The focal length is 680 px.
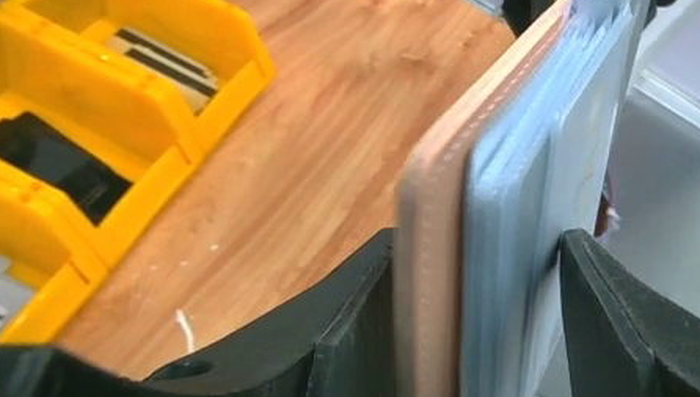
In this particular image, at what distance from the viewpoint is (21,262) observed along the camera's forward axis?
522 mm

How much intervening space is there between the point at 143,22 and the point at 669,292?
22.82 inches

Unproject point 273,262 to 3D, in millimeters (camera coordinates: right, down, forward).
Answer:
(-58, 51, 577)

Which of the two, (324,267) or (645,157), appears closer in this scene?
(324,267)

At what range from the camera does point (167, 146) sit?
570mm

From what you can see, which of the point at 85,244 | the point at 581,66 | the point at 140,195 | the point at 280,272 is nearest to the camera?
the point at 581,66

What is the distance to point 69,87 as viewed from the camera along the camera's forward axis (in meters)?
0.568

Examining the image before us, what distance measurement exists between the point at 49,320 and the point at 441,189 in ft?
1.429

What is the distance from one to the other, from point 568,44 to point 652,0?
0.098m

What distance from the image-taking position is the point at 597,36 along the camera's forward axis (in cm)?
15.2

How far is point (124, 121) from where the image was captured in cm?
57.2

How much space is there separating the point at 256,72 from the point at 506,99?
1.796 feet

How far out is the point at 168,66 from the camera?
2.144 feet

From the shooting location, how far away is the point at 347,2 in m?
0.785

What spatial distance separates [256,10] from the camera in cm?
73.6

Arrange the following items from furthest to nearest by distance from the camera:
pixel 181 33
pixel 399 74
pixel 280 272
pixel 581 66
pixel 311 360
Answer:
pixel 399 74, pixel 181 33, pixel 280 272, pixel 581 66, pixel 311 360

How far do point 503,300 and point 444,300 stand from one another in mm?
17

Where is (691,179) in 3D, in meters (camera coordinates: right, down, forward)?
(0.419, -0.021, 0.776)

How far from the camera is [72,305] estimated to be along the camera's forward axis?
491 mm

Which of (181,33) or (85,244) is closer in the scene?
(85,244)

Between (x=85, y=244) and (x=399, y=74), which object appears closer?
(x=85, y=244)

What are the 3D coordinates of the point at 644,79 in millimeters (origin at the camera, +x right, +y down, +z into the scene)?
(397, -161, 856)

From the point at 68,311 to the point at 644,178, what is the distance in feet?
1.950
